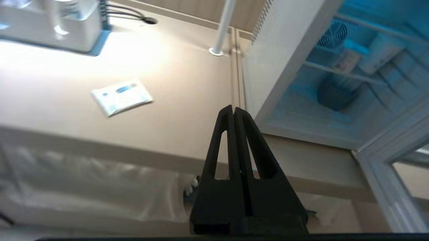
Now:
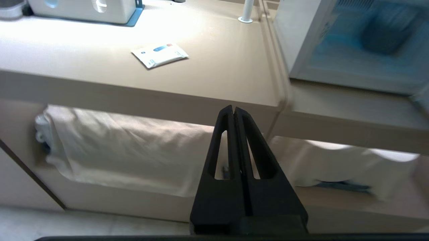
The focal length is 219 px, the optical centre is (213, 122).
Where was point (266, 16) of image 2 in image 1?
[237, 51]
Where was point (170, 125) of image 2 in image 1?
hidden
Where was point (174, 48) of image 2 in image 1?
[138, 89]
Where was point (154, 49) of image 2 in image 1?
[117, 90]
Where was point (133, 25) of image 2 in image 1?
[97, 54]
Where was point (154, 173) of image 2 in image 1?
[114, 197]
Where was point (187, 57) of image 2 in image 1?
[151, 101]
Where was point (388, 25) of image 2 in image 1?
[340, 86]
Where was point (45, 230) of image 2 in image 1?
out of view
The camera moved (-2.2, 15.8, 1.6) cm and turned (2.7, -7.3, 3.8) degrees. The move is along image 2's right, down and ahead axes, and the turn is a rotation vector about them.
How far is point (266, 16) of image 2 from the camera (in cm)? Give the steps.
Match in image 1: (237, 51)
Lens distortion: small
Without the rotation = (237, 51) rotated by (-2.7, 7.3, -3.8) degrees = (261, 59)
Shift in y = 59 - 16 = 43 px
Pixels from centre = 59 - 122 = -63 px
Depth = (focal length * move down - pixels from centre * move ahead) / shift = (219 * 15.8 - (-63) * 1.6) / 43 = (3460.2 - (-100.8)) / 43 = 3561 / 43 = 82.8 cm
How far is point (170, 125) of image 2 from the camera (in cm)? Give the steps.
Match in image 1: hidden, so can't triangulate
Depth by eye ~ 82.2 cm
